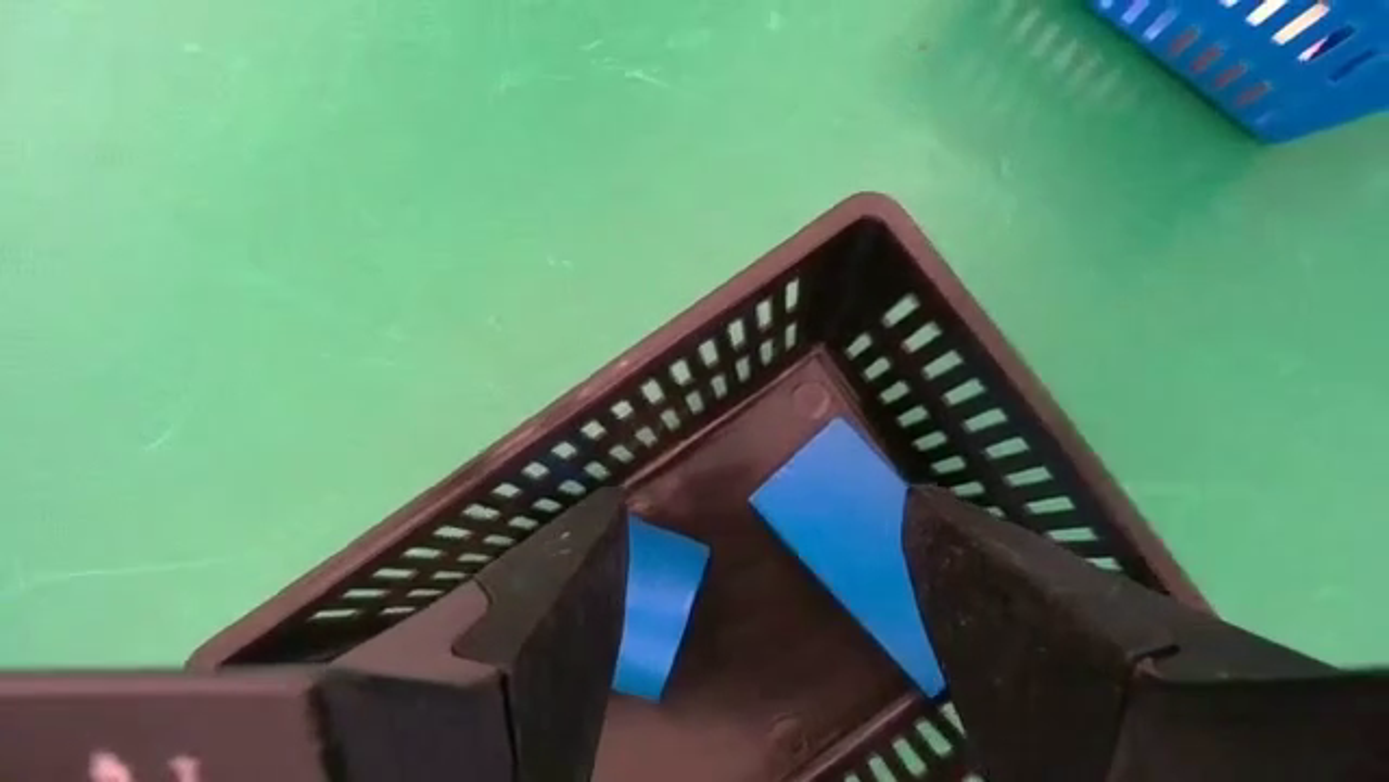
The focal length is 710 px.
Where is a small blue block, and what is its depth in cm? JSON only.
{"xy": [667, 557], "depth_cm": 15.7}
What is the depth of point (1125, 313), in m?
0.186
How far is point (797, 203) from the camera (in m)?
0.191
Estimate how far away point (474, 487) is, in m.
0.127
